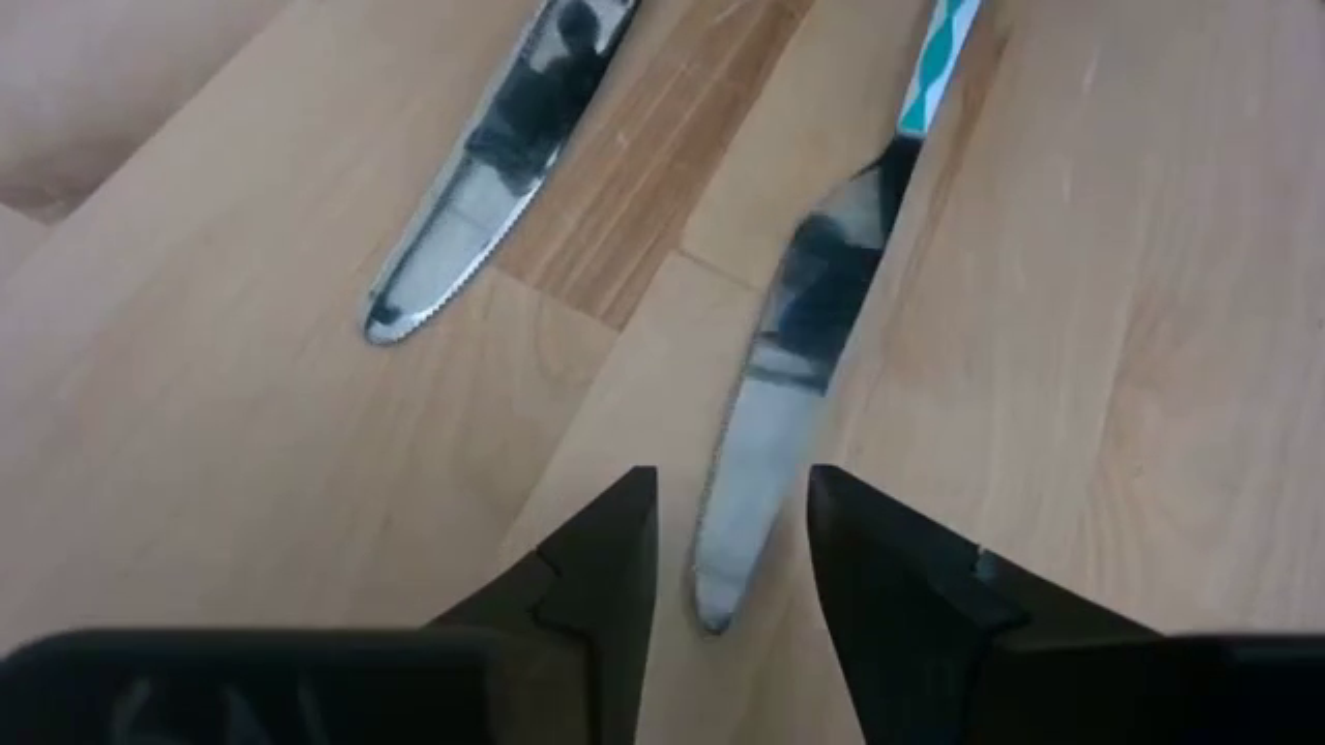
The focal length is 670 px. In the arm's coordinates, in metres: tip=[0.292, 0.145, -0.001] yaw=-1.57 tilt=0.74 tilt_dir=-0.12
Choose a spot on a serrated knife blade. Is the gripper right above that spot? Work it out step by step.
Serrated knife blade: pixel (839, 241)
Spot straight below the gripper: (724, 494)
Gap right in the picture ≈ 0.025 m
Gap up in the picture ≈ 0.052 m
Picture right, in the arm's axes = (cos(yaw), sin(yaw)) = (cos(-1.57), sin(-1.57)) = (0.001, -1.000)
Picture up, in the arm's axes = (-sin(yaw), cos(yaw)) = (1.000, 0.001)
Move = gap right · picture right + gap up · picture up = 0.025 · (0.001, -1.000) + 0.052 · (1.000, 0.001) = (0.052, -0.025) m
Goal = tip + move = (0.292, 0.145) + (0.052, -0.025) = (0.344, 0.120) m
Distance to move = √(0.052² + (-0.025)²) = 0.058 m
Lined up (within 0.02 m)? 0.058 ≥ 0.02, so no
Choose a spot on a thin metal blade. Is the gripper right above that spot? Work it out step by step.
Thin metal blade: pixel (493, 174)
Spot straight below the gripper: (724, 494)
Gap right in the picture ≈ -0.044 m
Gap up in the picture ≈ 0.059 m
Picture right, in the arm's axes = (cos(yaw), sin(yaw)) = (cos(-1.57), sin(-1.57)) = (0.001, -1.000)
Picture up, in the arm's axes = (-sin(yaw), cos(yaw)) = (1.000, 0.001)
Move = gap right · picture right + gap up · picture up = -0.044 · (0.001, -1.000) + 0.059 · (1.000, 0.001) = (0.059, 0.044) m
Goal = tip + move = (0.292, 0.145) + (0.059, 0.044) = (0.351, 0.189) m
Distance to move = √(0.059² + 0.044²) = 0.074 m
Lined up (within 0.02 m)? 0.074 ≥ 0.02, so no
